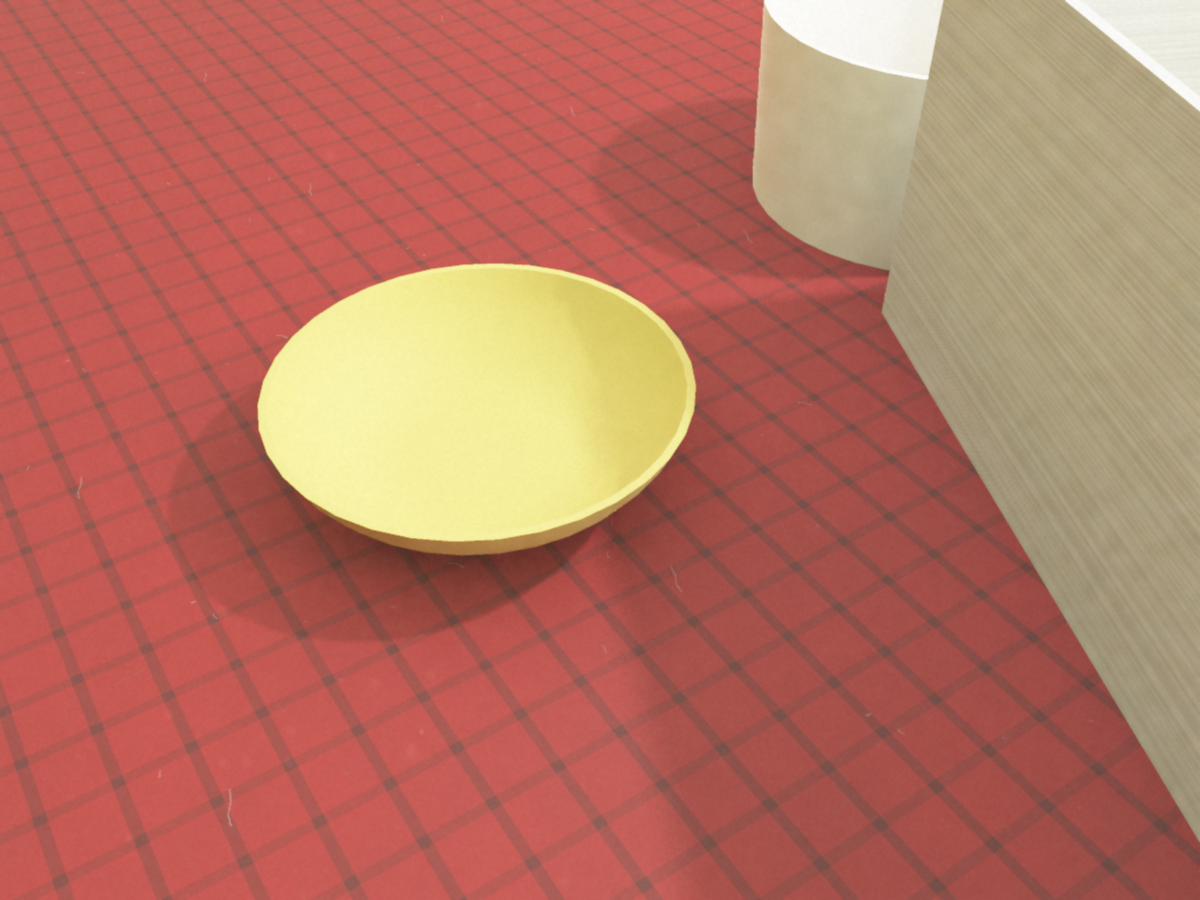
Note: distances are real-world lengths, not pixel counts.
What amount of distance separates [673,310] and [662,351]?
81mm

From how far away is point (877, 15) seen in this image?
624 mm

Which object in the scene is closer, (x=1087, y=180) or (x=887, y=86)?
(x=1087, y=180)

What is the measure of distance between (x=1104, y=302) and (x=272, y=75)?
0.53m

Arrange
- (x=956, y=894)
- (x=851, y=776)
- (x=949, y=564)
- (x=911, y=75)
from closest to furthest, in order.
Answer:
(x=956, y=894) → (x=851, y=776) → (x=949, y=564) → (x=911, y=75)

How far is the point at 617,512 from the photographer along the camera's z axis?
0.43 m

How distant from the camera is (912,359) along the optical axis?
493 millimetres

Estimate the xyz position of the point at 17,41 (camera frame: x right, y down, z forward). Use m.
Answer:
(-0.371, -0.260, 0.741)

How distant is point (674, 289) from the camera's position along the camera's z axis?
0.53m

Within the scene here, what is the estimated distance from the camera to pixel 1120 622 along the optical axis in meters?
0.36

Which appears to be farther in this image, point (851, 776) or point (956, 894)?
point (851, 776)

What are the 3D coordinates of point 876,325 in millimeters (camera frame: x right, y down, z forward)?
(122, -55, 514)

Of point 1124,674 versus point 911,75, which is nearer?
point 1124,674

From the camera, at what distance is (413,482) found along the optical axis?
0.43m

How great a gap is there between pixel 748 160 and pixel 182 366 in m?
0.31

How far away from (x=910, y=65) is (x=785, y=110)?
5.74 inches

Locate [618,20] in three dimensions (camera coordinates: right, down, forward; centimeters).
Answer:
(1.2, -28.3, 76.5)

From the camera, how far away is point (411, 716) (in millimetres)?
362

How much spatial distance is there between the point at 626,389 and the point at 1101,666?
195 millimetres

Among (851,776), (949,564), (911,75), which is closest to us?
(851,776)

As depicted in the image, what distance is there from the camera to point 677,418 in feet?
1.37

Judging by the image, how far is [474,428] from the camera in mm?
456
